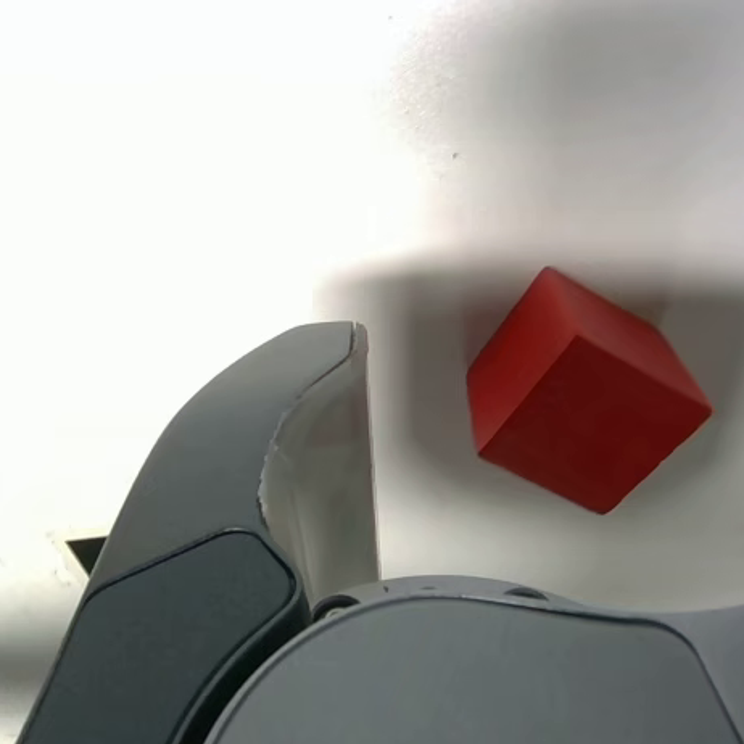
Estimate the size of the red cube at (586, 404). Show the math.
True size ≈ 5.5 cm
Endpoints: (493, 336), (663, 461)
Size in the image = sqrt((663 - 493)^2 + (461 - 336)^2) = 211 px
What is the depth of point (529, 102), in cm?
14.9
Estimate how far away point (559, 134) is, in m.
0.15
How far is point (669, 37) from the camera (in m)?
0.14
